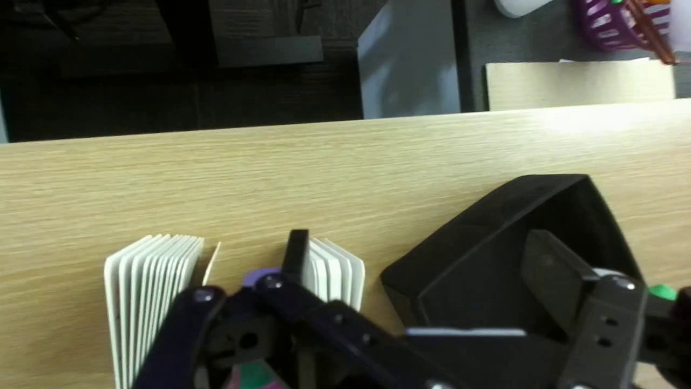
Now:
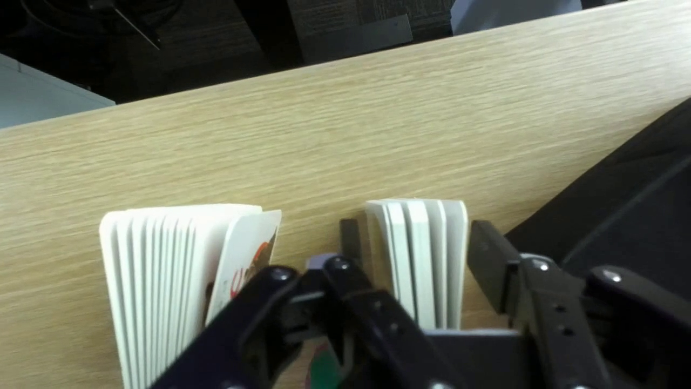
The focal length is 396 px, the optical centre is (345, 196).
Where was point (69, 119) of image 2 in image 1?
[24, 147]
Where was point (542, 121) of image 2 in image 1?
[417, 188]
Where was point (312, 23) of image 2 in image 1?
[227, 25]
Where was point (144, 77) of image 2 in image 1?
[27, 48]
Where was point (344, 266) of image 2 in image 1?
on the gripper
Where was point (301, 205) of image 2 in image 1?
[236, 237]
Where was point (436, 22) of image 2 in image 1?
[344, 47]
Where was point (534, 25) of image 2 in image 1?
[418, 120]
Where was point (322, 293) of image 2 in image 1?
on the gripper
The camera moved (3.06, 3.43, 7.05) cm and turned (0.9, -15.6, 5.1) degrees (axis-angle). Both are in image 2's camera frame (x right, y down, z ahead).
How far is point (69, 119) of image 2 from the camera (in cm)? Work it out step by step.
In image 1: (24, 147)
Lens distortion: small
Without the rotation = (24, 147) rotated by (-0.9, 15.6, -5.1) degrees = (171, 180)
Shift in x = 171 - 69 = 102 px
Pixels from centre = 171 - 345 = -174 px
Depth = (focal length · move right - pixels from centre · move ahead) / shift = (396 · 3.06 - (-174) · 7.05) / 102 = (1211.76 - (-1226.7)) / 102 = 2438.46 / 102 = 23.9 cm
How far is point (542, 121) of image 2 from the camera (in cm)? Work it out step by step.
In image 1: (417, 188)
Lens distortion: small
Without the rotation = (417, 188) rotated by (-0.9, 15.6, -5.1) degrees = (536, 182)
Shift in y = 182 - 121 = 61 px
Pixels from centre = 182 - 196 = -14 px
Depth = (focal length · move down - pixels from centre · move ahead) / shift = (396 · 3.43 - (-14) · 7.05) / 61 = (1358.28 - (-98.7)) / 61 = 1456.98 / 61 = 23.9 cm
